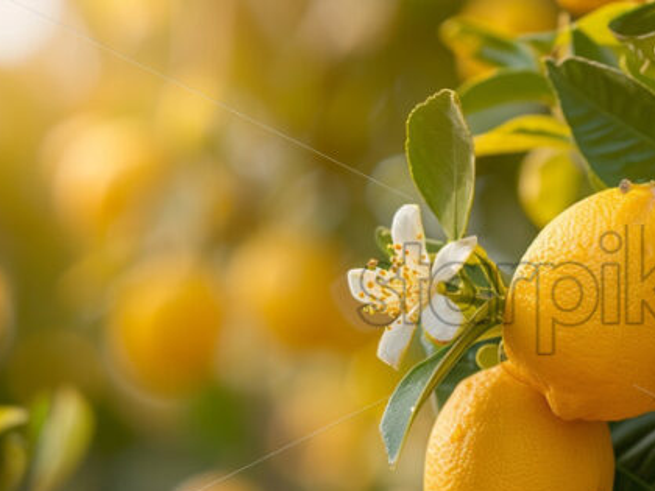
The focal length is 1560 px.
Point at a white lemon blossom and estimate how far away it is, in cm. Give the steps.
Pixel: (412, 286)
Edges: (395, 367), (420, 209)
Span in the image = √((420 − 395)² + (367 − 209)²) = 160 px
Real span ≈ 4.6 cm
Depth = focal length × real span / span in the image = 1560 × 4.6 / 160 = 44.8 cm
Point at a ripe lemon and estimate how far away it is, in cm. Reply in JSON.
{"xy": [613, 303], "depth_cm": 42.5}
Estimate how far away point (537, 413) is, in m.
0.459
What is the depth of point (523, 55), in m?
0.642
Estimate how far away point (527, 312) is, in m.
0.431
